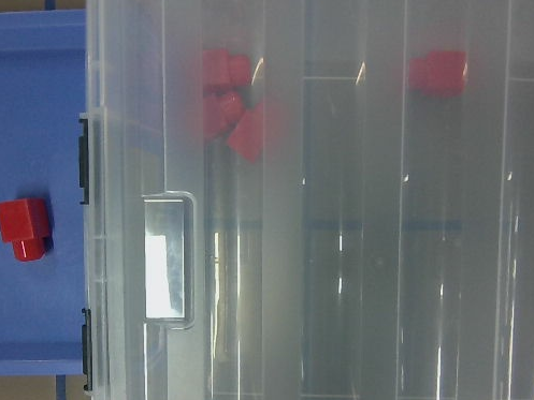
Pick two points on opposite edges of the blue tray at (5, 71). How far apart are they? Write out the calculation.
Physical size ≈ 33.2 cm
Edge pixels: (6, 14), (6, 373)
Apparent size = 373 − 14 = 359 px
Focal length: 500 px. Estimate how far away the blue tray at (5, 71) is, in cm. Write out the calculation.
Distance = focal length × physical size ÷ apparent size = 500 × 33.2 ÷ 359 = 46.2 cm
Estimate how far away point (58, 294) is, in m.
0.486
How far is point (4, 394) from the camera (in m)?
0.497
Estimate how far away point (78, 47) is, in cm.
45.9
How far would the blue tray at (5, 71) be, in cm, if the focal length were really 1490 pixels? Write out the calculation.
Distance = focal length × physical size ÷ apparent size = 1490 × 33.2 ÷ 359 = 137.8 cm
